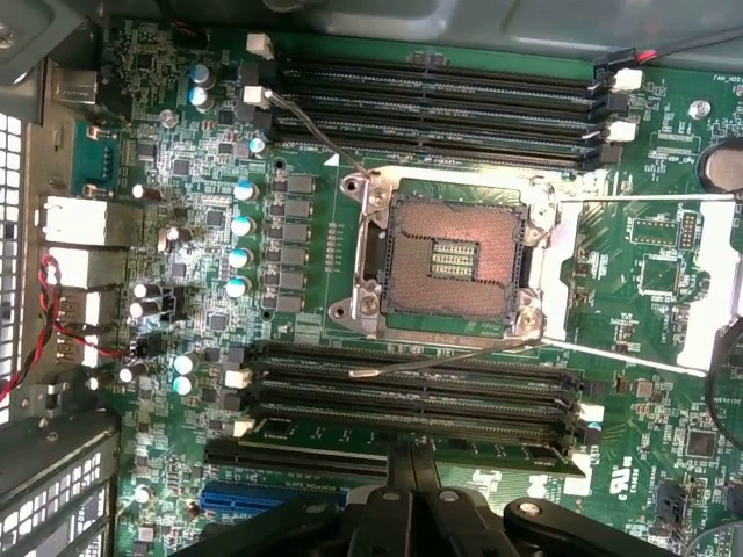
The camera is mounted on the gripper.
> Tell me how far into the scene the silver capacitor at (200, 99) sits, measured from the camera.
19.2 centimetres
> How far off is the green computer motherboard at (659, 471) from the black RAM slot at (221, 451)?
19.8 centimetres
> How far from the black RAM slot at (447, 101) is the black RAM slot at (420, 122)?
1.5 centimetres
